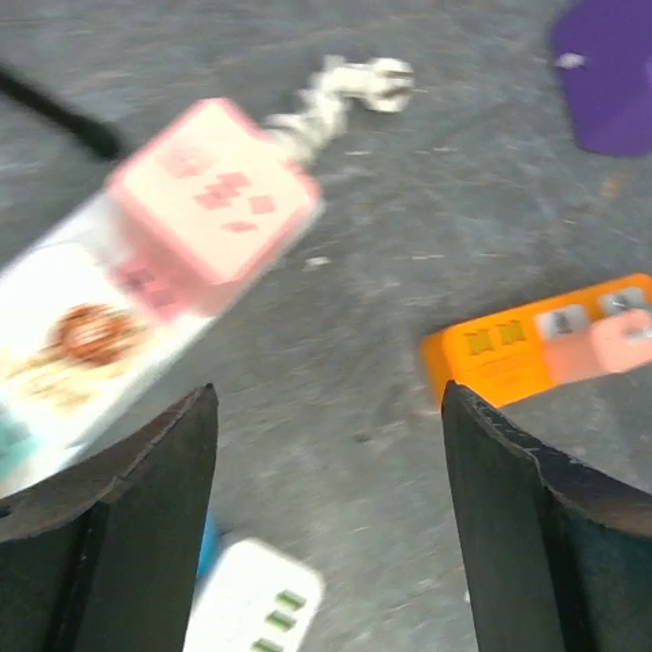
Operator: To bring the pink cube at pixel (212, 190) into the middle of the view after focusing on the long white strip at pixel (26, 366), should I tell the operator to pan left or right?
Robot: Right
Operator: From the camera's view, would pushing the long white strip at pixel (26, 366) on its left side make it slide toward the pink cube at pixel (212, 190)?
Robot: Yes
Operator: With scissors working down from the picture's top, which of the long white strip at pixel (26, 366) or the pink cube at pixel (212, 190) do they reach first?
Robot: The pink cube
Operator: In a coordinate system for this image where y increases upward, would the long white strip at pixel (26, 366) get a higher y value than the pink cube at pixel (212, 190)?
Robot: No
